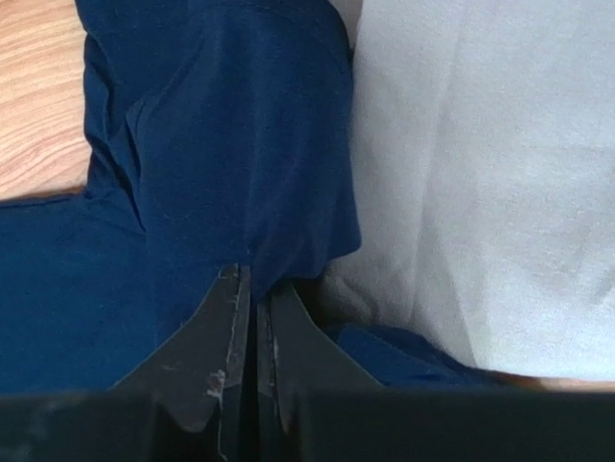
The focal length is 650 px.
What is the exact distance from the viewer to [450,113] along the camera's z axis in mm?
175

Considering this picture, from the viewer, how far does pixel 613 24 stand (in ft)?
0.549

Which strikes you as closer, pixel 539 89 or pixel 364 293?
pixel 539 89

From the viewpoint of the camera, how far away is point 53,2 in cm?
23.6

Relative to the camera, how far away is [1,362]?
0.970 ft

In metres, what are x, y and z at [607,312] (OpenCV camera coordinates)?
(0.081, 0.022, 0.182)

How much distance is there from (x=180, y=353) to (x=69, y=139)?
0.187 meters

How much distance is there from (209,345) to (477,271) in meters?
0.111

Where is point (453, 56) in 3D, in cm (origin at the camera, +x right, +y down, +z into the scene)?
(3.8, -4.5, 17.0)

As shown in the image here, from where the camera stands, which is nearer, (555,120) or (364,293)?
(555,120)

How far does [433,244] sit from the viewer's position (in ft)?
0.621

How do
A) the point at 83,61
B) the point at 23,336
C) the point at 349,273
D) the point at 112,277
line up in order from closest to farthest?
the point at 349,273 → the point at 83,61 → the point at 112,277 → the point at 23,336

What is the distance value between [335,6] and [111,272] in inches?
5.74

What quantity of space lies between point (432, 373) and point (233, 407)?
5.15 inches

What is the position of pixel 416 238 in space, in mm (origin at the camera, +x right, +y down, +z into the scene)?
(31, 2, 190)

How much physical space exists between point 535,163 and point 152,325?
0.554 feet

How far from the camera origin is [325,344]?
9.8 cm

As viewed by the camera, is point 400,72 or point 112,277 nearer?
point 400,72

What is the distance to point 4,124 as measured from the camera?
0.255 meters

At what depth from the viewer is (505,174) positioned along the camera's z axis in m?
0.181

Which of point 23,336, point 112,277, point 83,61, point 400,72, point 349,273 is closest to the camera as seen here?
point 400,72

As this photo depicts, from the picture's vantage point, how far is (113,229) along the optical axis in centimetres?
26.1

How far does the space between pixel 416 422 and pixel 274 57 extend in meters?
0.150
